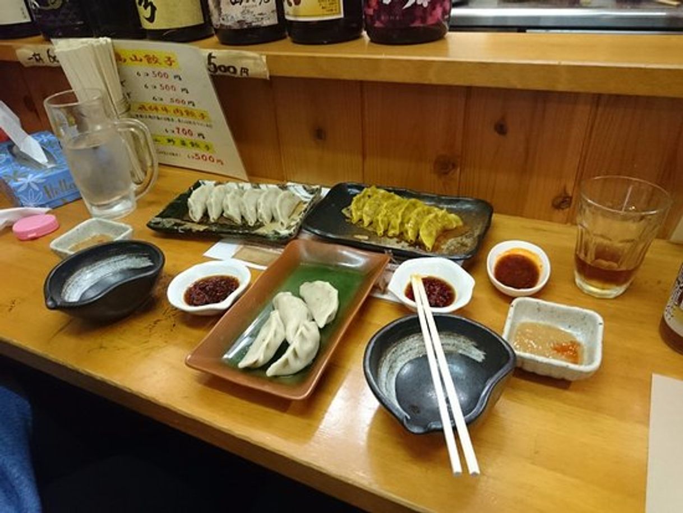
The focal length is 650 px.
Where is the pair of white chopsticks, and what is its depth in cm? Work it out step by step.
Location: (447, 382)
Opposite edges: (414, 275), (470, 474)
Apparent span = sqrt((470 - 414)**2 + (474 - 275)**2) = 207 px
Real span ~ 16.9 cm
Depth = focal length * real span / apparent span = 650 * 16.9 / 207 = 53.1 cm
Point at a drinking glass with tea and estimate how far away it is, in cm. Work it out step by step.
Location: (615, 231)
Opposite edges: (592, 295), (635, 179)
Apparent span = sqrt((635 - 592)**2 + (295 - 179)**2) = 124 px
Real span ~ 12.0 cm
Depth = focal length * real span / apparent span = 650 * 12.0 / 124 = 62.9 cm
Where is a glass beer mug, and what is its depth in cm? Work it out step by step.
Location: (103, 152)
Opposite edges: (66, 91), (134, 207)
Apparent span = sqrt((134 - 66)**2 + (207 - 91)**2) = 134 px
Real span ~ 16.8 cm
Depth = focal length * real span / apparent span = 650 * 16.8 / 134 = 81.5 cm
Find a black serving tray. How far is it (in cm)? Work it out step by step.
Location: (398, 248)
Opposite edges: (305, 218), (487, 229)
Apparent span = sqrt((487 - 305)**2 + (229 - 218)**2) = 182 px
Real span ~ 20.8 cm
Depth = focal length * real span / apparent span = 650 * 20.8 / 182 = 74.3 cm
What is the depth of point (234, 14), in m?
0.730
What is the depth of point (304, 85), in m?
0.792
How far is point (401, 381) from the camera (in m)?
0.559
